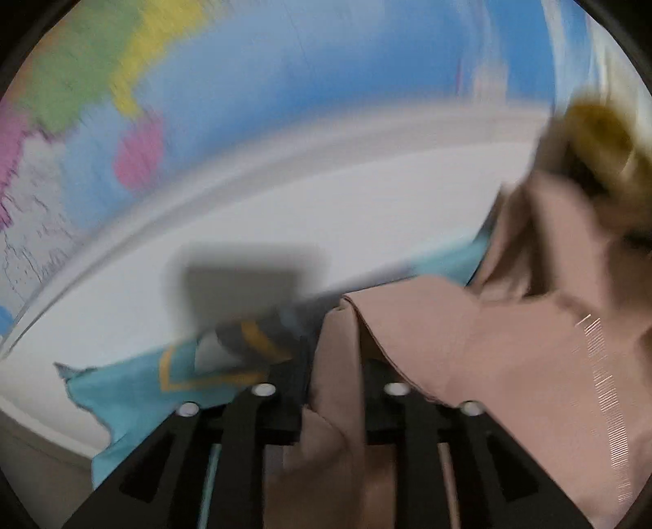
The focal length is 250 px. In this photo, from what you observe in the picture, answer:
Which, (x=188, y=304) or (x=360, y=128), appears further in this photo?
(x=188, y=304)

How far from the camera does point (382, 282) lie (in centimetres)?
16.7

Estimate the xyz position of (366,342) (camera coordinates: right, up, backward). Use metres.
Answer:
(0.019, -0.029, -0.111)

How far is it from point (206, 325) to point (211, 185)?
105 mm

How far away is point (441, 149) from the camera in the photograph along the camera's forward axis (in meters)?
0.11

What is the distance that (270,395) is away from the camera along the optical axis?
7.8cm

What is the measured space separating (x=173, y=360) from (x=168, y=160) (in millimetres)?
155

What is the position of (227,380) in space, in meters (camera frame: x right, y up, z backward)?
(-0.075, -0.078, -0.171)

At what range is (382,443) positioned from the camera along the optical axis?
0.220ft

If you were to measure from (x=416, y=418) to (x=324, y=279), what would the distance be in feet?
0.34

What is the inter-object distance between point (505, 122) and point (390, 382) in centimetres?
15.2

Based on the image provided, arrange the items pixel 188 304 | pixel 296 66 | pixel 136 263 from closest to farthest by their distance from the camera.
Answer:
pixel 296 66
pixel 136 263
pixel 188 304

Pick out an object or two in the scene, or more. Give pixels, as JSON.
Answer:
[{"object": "zipper", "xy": [606, 393]}]

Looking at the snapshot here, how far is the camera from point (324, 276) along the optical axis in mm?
153

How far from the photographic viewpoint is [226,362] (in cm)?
16.9

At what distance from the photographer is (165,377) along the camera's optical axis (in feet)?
0.56

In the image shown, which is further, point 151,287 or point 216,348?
point 216,348

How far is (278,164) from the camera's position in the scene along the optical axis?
0.10 m
